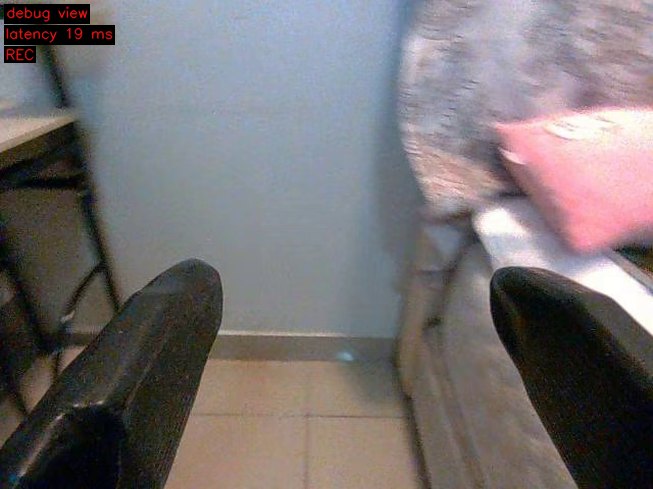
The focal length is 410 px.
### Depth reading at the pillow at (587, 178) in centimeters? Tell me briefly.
Around 52.7 cm.

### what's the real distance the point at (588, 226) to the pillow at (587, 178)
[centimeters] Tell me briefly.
~7.0 cm

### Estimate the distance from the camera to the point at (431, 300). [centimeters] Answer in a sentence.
I'd estimate 88.0 cm.

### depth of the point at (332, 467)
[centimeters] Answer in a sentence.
It's about 90.3 cm away.

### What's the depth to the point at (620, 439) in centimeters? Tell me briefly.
About 6.3 cm.

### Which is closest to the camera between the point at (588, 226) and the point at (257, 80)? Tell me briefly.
The point at (588, 226), it seems.

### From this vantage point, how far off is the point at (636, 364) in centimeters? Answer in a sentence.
The camera is 6.1 cm from the point at (636, 364).

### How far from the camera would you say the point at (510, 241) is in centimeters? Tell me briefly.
Close to 62.1 cm.

